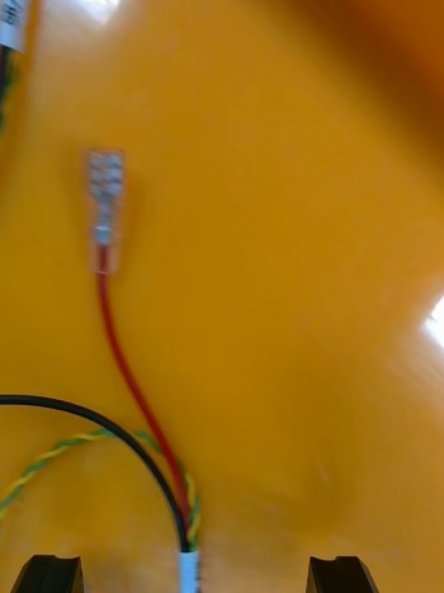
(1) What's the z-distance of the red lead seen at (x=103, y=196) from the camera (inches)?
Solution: 3.8
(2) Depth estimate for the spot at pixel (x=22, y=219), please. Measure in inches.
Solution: 3.9
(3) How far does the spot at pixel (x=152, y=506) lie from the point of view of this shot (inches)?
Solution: 4.3
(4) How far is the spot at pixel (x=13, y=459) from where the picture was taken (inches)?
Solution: 4.2
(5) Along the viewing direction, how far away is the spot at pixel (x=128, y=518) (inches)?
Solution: 4.3
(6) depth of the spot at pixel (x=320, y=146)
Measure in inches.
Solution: 3.9
